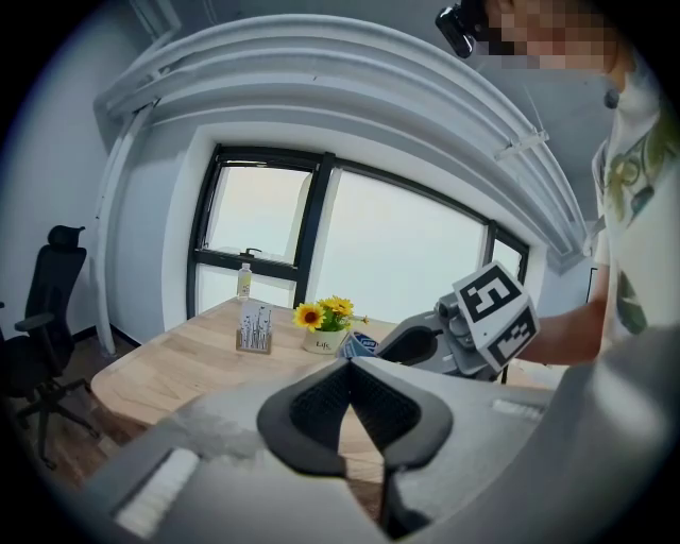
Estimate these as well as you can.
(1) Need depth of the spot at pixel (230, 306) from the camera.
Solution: About 654 millimetres.
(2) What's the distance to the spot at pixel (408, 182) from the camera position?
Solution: About 1092 millimetres.
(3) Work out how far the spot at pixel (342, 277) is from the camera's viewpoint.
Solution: About 1166 millimetres.
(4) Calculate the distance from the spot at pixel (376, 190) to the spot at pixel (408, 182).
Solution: About 267 millimetres.
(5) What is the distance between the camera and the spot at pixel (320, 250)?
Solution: About 1124 millimetres.
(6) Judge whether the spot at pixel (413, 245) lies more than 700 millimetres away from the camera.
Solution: Yes.
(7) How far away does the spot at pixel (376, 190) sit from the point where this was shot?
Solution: About 1117 millimetres.
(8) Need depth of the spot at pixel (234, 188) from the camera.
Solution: About 1024 millimetres.
